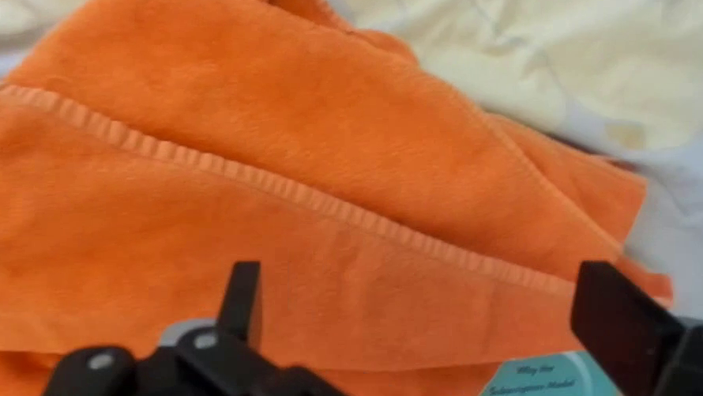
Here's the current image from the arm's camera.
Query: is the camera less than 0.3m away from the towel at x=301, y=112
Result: no
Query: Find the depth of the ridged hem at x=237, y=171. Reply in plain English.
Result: The camera's distance to the ridged hem at x=237, y=171 comes out to 0.333m.
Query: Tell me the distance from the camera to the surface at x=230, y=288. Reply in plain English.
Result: The surface at x=230, y=288 lies at roughly 0.137m from the camera.
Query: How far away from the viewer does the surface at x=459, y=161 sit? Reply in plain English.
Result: The z-distance from the camera to the surface at x=459, y=161 is 0.399m.
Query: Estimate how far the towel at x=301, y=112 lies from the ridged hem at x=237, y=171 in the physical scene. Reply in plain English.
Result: Measured point to point, the ridged hem at x=237, y=171 and the towel at x=301, y=112 are 0.058m apart.
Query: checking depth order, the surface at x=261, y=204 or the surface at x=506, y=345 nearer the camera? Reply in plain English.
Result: Between the surface at x=261, y=204 and the surface at x=506, y=345, the one closer to the camera is the surface at x=261, y=204.
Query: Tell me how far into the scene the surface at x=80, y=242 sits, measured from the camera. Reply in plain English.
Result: From where the picture was taken, the surface at x=80, y=242 is about 0.297m away.
